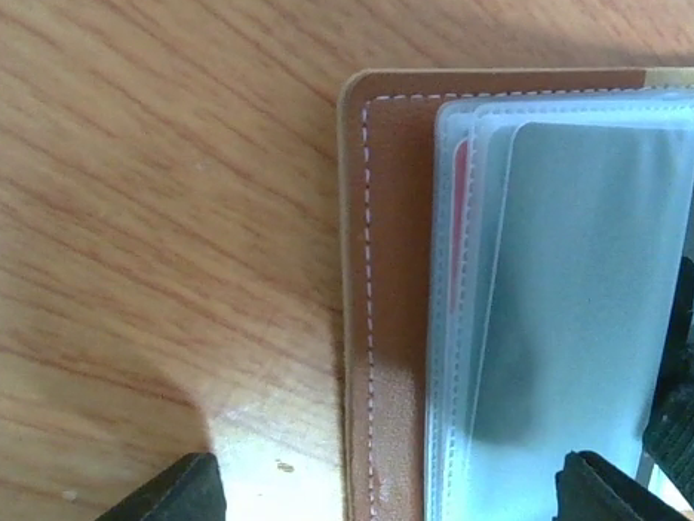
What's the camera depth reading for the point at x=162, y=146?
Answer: ~8.2cm.
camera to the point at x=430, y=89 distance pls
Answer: ~8.7cm.
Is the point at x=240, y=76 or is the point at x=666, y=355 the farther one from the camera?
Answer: The point at x=666, y=355.
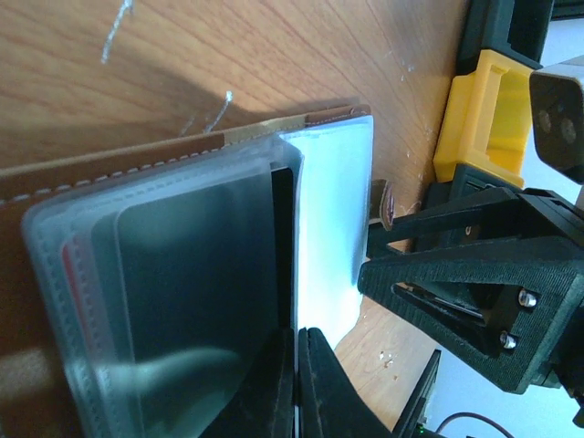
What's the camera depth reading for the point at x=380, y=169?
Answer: ~20.9cm.
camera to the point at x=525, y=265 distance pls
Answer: ~12.6cm.
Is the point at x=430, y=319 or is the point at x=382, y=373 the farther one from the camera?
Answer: The point at x=382, y=373.
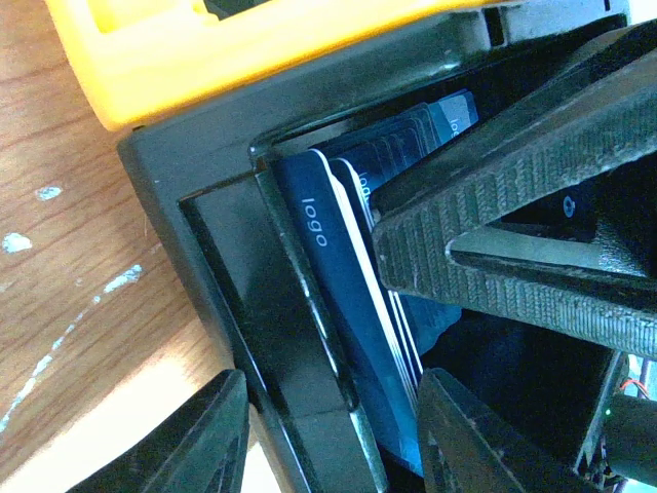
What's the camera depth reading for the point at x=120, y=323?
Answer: ~10.5cm.
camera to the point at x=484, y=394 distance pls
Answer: ~14.3cm.
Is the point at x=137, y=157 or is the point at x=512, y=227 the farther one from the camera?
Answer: The point at x=512, y=227.
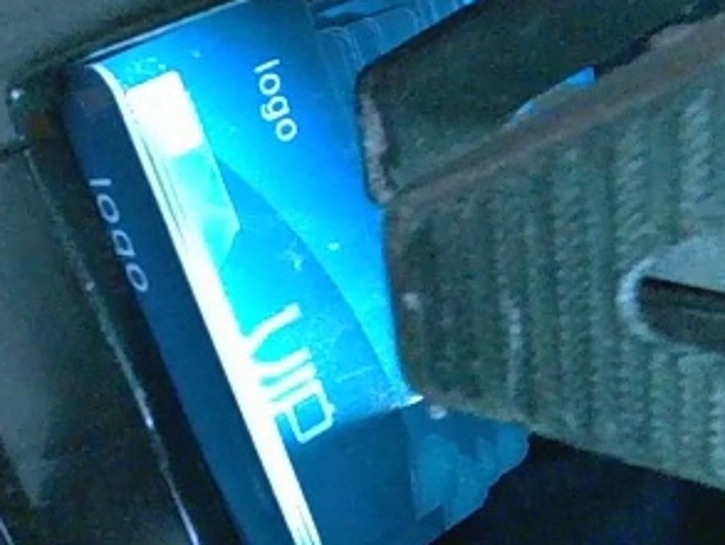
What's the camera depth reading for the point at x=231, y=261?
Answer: ~8.6cm.
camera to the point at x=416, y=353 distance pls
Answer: ~6.7cm.
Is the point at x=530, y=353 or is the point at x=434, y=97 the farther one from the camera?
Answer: The point at x=434, y=97.
